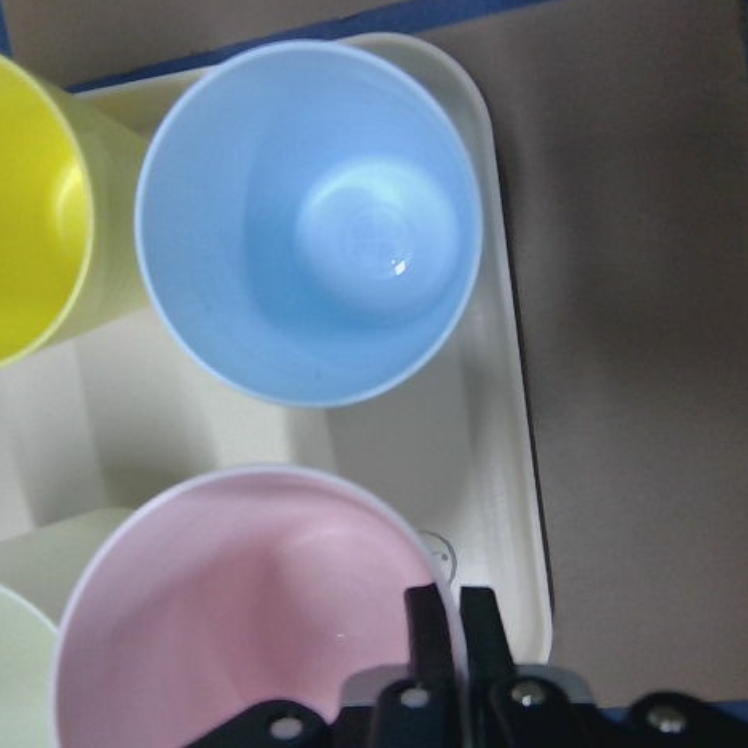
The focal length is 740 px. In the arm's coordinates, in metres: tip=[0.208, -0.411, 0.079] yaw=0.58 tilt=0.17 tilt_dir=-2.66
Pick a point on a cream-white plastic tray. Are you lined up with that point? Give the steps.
Cream-white plastic tray: pixel (515, 459)
Spot straight below the gripper: (476, 515)
Offset right in the picture ≈ 0.013 m
Offset up in the picture ≈ 0.020 m
Picture right, in the arm's axes = (cos(yaw), sin(yaw)) = (cos(0.58), sin(0.58)) = (0.836, 0.548)
Picture up, in the arm's axes = (-sin(yaw), cos(yaw)) = (-0.548, 0.836)
Move = offset right · picture right + offset up · picture up = 0.013 · (0.836, 0.548) + 0.020 · (-0.548, 0.836) = (0.000, 0.024) m
Goal = tip + move = (0.208, -0.411) + (0.000, 0.024) = (0.208, -0.387) m
Length of the move = √(0.000² + 0.024²) = 0.024 m
Lined up (within 0.02 m)? 0.024 ≥ 0.02, so no
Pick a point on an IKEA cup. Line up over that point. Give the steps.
IKEA cup: pixel (246, 636)
Spot straight below the gripper: (476, 515)
Offset right in the picture ≈ -0.060 m
Offset up in the picture ≈ -0.020 m
Picture right, in the arm's axes = (cos(yaw), sin(yaw)) = (cos(0.58), sin(0.58)) = (0.836, 0.548)
Picture up, in the arm's axes = (-sin(yaw), cos(yaw)) = (-0.548, 0.836)
Move = offset right · picture right + offset up · picture up = -0.060 · (0.836, 0.548) + (-0.020) · (-0.548, 0.836) = (-0.039, -0.050) m
Goal = tip + move = (0.208, -0.411) + (-0.039, -0.050) = (0.169, -0.461) m
Length of the move = √((-0.039)² + (-0.050)²) = 0.063 m
Already lined up (within 0.02 m)? 0.063 ≥ 0.02, so no
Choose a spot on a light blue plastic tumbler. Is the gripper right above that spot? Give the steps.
Light blue plastic tumbler: pixel (310, 222)
Spot straight below the gripper: (476, 515)
Offset right in the picture ≈ -0.050 m
Offset up in the picture ≈ 0.096 m
Picture right, in the arm's axes = (cos(yaw), sin(yaw)) = (cos(0.58), sin(0.58)) = (0.836, 0.548)
Picture up, in the arm's axes = (-sin(yaw), cos(yaw)) = (-0.548, 0.836)
Move = offset right · picture right + offset up · picture up = -0.050 · (0.836, 0.548) + 0.096 · (-0.548, 0.836) = (-0.094, 0.053) m
Goal = tip + move = (0.208, -0.411) + (-0.094, 0.053) = (0.114, -0.358) m
Length of the move = √((-0.094)² + 0.053²) = 0.108 m
Lined up (within 0.02 m)? 0.108 ≥ 0.02, so no
